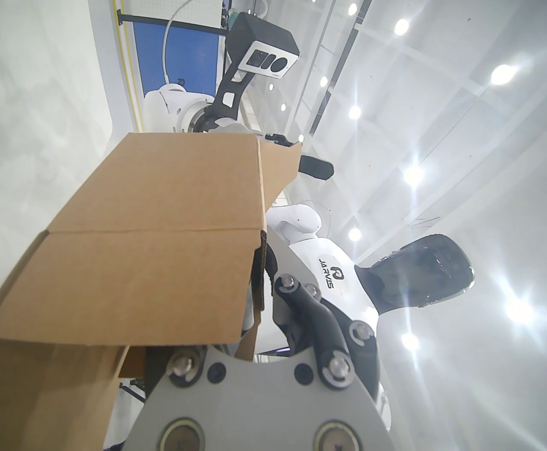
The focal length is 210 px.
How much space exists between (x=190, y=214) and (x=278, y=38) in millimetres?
202

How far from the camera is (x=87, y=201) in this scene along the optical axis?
73 millimetres

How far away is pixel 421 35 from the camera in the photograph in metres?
3.264

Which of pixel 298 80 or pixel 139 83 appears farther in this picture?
pixel 298 80

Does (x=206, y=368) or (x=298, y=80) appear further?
(x=298, y=80)

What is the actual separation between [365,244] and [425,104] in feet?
9.858

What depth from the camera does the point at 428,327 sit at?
3.390 metres

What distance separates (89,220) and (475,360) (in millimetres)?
4726

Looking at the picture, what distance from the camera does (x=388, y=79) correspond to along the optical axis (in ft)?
12.972

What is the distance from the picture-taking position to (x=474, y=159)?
3.216 m

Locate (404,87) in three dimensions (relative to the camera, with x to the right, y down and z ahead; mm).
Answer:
(2789, -2769, 3780)

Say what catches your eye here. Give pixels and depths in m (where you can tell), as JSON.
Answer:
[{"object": "ceiling lights", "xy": [502, 74]}, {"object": "carton", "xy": [149, 239], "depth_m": 0.062}]

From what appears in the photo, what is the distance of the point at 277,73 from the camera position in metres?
0.207

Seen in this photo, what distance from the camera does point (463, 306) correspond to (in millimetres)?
2976

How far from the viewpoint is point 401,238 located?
420.7 centimetres

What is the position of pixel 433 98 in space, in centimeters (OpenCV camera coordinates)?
(312.2, -237.7, 344.7)

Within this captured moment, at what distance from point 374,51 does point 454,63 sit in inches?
62.72

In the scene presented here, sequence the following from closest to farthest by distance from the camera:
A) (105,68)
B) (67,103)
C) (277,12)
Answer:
(67,103)
(105,68)
(277,12)
